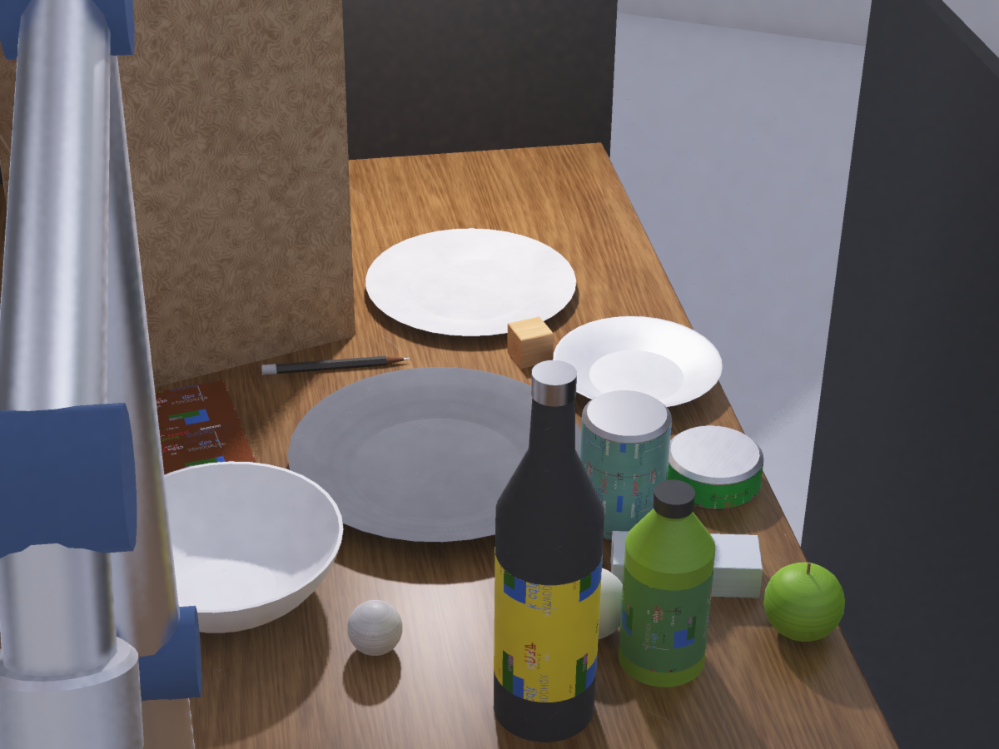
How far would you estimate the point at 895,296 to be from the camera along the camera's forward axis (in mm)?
2149

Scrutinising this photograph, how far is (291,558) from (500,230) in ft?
1.964

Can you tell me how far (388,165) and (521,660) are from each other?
3.065ft

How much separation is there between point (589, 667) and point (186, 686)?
32.8cm

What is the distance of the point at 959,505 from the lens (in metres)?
2.013

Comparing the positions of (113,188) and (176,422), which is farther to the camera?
(176,422)

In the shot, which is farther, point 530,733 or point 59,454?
point 530,733

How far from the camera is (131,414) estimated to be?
101.8 centimetres

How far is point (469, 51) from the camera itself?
206.8 cm

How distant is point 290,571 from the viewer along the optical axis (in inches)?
58.54

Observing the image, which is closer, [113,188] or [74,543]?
[74,543]

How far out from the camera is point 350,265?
5.749ft

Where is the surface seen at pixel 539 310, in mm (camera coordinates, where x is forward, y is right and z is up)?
(1821, 40, 65)

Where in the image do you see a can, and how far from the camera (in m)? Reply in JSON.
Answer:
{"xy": [717, 466], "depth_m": 1.565}

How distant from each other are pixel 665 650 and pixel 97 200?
2.326 feet

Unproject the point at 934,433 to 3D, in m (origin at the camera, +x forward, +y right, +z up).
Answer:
(2.066, 0.494, -0.067)

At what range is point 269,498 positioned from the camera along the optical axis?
1.521 metres

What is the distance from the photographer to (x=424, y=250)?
192.1 centimetres
